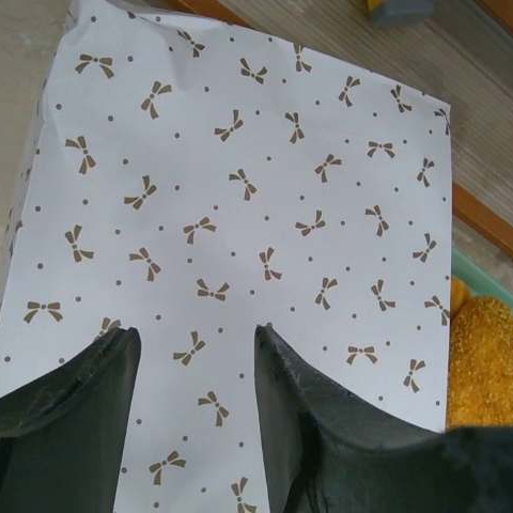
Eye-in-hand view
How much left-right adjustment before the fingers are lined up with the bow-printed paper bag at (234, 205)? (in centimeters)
right 1.7 centimeters
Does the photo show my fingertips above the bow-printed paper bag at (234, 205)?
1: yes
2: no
2: no
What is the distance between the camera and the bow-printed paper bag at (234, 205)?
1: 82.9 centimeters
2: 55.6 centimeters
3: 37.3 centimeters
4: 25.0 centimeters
4: 25.0 centimeters
